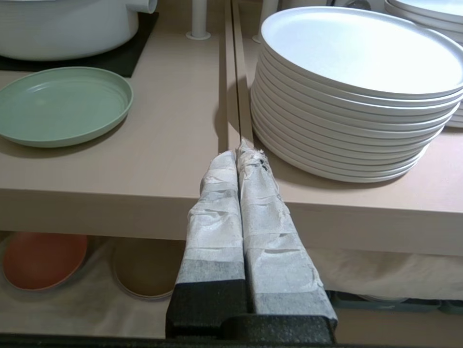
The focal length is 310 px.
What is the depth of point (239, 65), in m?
0.476
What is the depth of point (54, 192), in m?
0.327
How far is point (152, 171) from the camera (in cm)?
34.8
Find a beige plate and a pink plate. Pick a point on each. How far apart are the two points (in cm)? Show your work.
Beige plate: at (147, 272), depth ≈ 70.2 cm
Pink plate: at (44, 259), depth ≈ 70.1 cm
Offset in the image plane ≈ 23.4 cm
Depth offset = 70.2 - 70.1 = 0.1 cm
Straight-line distance = sqrt(offset in the image plane^2 + depth offset^2) = sqrt(23.4^2 + 0.1^2) = 23.4 cm
